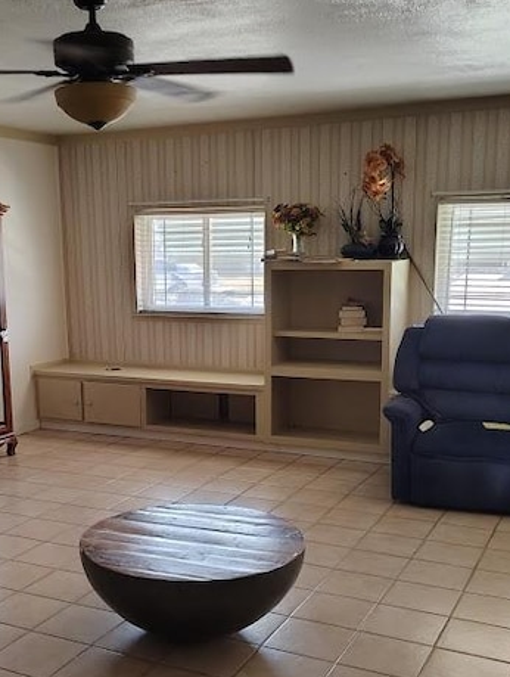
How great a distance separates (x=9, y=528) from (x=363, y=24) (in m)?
3.13

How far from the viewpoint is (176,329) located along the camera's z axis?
709 cm

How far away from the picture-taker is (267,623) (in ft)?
11.5

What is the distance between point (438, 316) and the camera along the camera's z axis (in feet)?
18.1

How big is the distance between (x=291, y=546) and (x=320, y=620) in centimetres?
44

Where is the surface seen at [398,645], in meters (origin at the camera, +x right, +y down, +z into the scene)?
(0.56, 1.21, 3.32)

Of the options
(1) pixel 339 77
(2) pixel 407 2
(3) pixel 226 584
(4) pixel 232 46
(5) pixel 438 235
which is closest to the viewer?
(3) pixel 226 584

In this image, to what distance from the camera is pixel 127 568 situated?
10.00 feet

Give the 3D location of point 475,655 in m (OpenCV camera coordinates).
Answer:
(0.84, 1.21, 3.25)

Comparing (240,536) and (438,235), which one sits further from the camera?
(438,235)

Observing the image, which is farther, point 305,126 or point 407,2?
point 305,126

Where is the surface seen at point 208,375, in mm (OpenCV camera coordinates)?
(-373, 297, 6766)

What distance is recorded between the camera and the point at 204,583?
116 inches

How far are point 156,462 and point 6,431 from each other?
3.86 feet

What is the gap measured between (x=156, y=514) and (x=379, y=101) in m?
3.50

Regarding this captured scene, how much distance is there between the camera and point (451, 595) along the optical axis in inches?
150

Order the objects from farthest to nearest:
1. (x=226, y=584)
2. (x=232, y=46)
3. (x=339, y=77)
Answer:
(x=339, y=77) → (x=232, y=46) → (x=226, y=584)

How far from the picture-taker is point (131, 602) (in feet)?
9.97

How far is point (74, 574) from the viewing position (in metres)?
3.97

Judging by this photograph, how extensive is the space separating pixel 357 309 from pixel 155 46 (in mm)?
2667

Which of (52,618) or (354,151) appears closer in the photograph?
(52,618)

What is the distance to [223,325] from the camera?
694 centimetres

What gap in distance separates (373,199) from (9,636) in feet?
13.4
